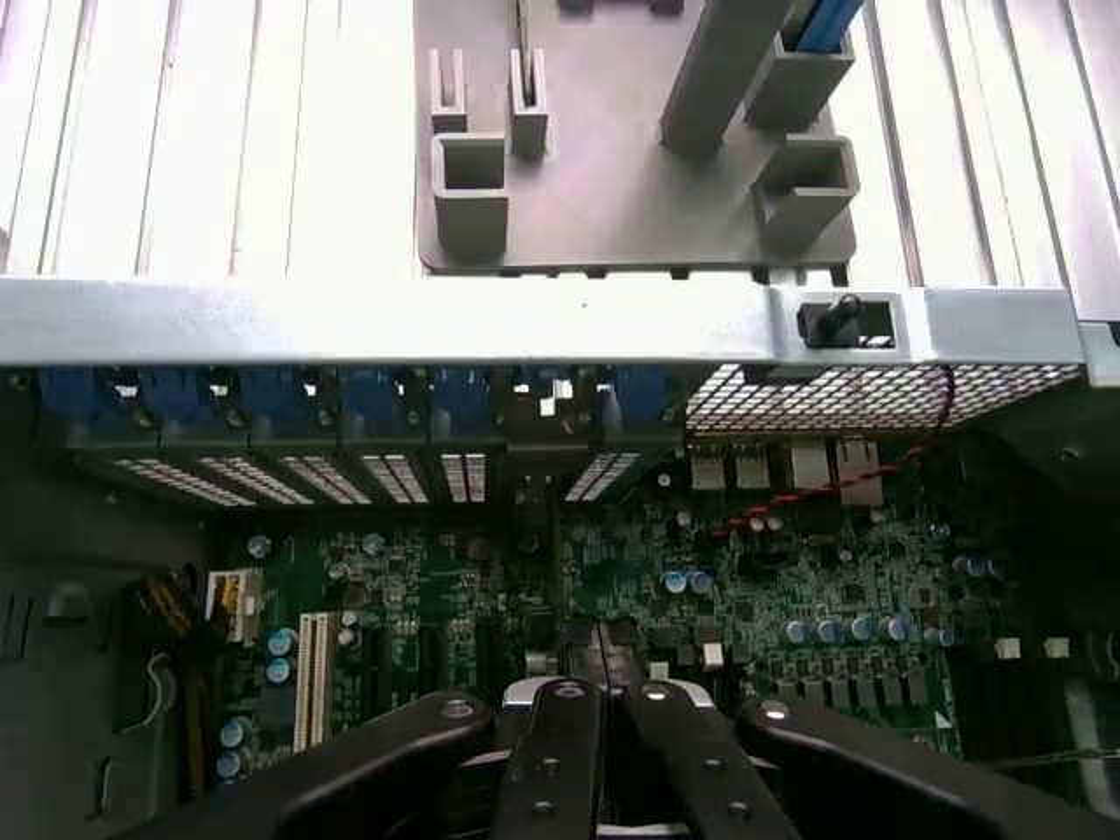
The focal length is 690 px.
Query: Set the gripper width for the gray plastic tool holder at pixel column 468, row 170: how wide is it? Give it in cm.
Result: 3.0 centimeters
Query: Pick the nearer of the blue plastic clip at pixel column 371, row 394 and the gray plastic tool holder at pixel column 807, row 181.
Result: the blue plastic clip
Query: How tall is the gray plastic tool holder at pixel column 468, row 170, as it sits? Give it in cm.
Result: 4.4 centimeters
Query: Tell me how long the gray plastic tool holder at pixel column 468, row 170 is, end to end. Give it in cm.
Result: 5.6 centimeters
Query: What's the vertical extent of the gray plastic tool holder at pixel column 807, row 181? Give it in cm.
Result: 4.4 centimeters
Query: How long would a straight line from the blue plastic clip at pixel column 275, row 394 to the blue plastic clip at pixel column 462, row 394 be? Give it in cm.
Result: 4.1 centimeters
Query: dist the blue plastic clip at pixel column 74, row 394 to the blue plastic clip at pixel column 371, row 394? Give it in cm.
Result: 6.2 centimeters
